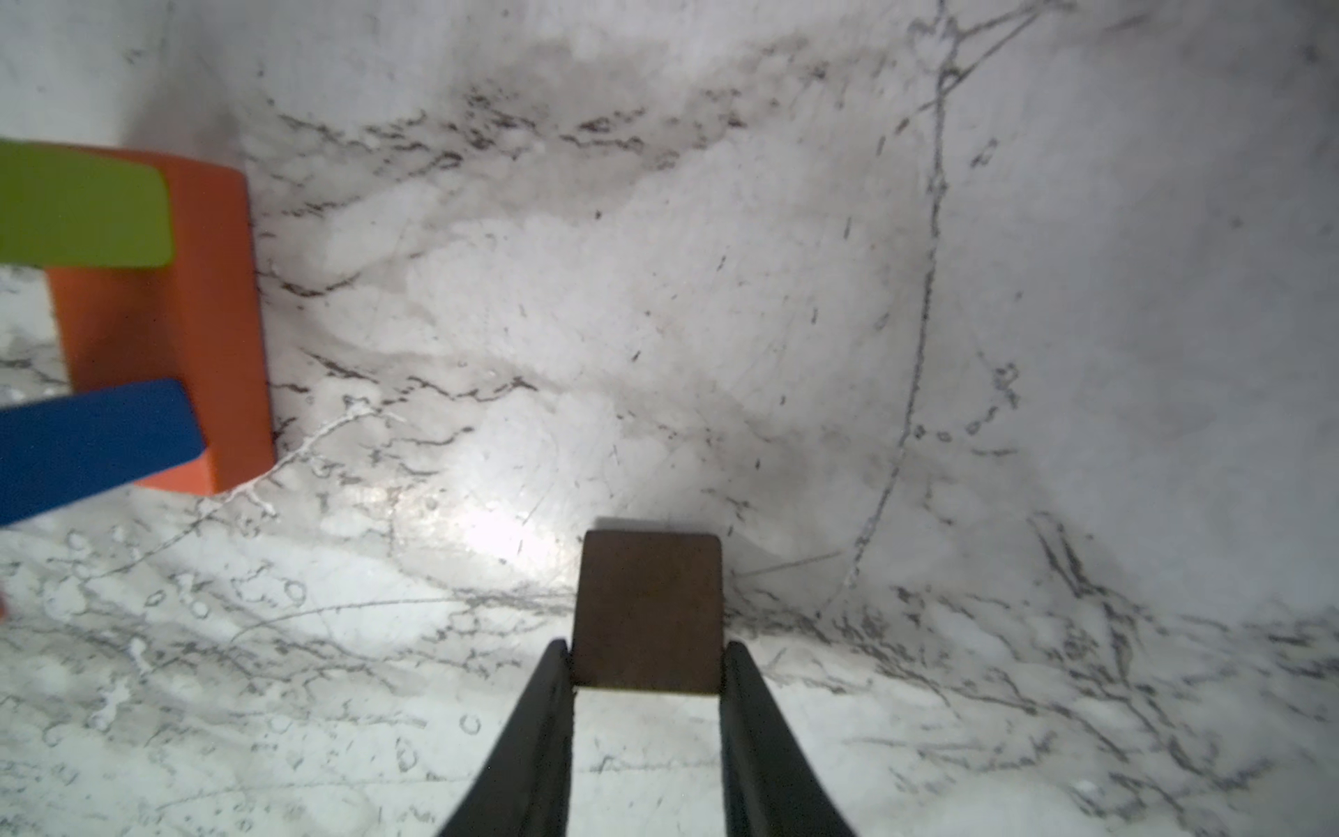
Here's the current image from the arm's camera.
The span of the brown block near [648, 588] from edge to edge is 2.9 cm.
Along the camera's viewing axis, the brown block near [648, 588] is 9.5 cm out.
